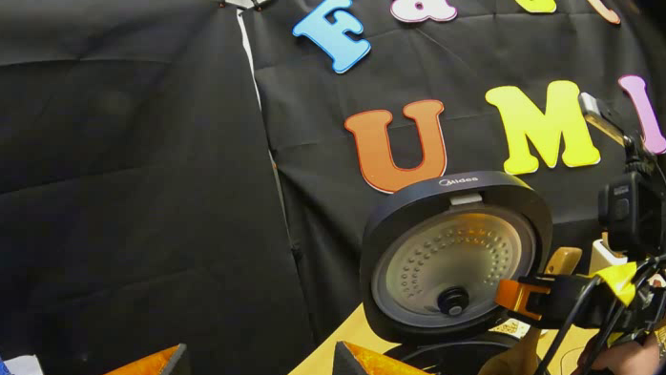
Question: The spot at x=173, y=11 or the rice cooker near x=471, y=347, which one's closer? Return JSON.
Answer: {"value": "rice cooker near x=471, y=347"}

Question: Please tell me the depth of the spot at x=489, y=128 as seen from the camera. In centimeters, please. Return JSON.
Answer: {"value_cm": 77.8}

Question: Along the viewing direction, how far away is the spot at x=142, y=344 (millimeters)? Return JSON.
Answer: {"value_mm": 568}

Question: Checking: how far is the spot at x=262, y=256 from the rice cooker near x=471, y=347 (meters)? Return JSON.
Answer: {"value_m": 0.760}

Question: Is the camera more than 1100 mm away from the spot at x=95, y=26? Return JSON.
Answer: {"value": false}

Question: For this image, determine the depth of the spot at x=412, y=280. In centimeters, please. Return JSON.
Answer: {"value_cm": 31.8}

